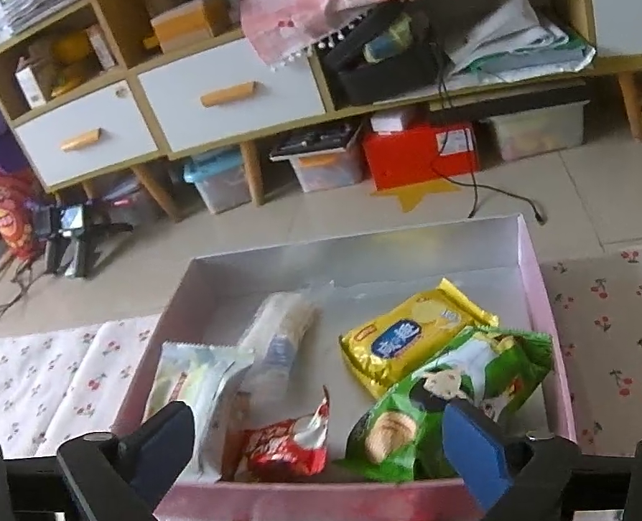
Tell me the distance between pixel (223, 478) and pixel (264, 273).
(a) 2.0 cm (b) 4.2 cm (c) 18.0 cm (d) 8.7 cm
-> c
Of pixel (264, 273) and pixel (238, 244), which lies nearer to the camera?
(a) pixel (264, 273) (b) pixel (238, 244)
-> a
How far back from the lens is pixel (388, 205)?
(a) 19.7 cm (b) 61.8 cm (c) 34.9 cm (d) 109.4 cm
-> d
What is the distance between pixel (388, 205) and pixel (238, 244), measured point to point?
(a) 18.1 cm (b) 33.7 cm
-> b
